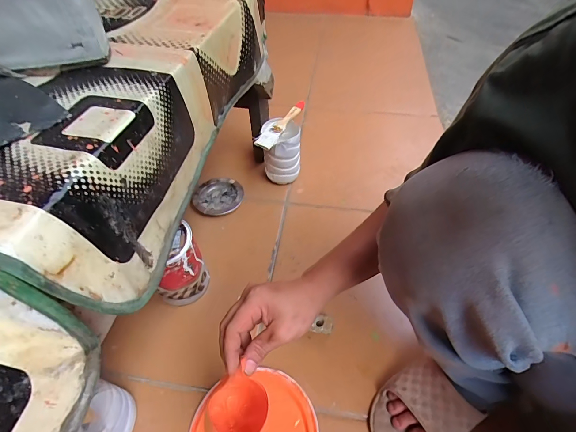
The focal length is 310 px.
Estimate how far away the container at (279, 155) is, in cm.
72.2
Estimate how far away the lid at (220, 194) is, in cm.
71.4
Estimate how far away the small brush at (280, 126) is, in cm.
67.7
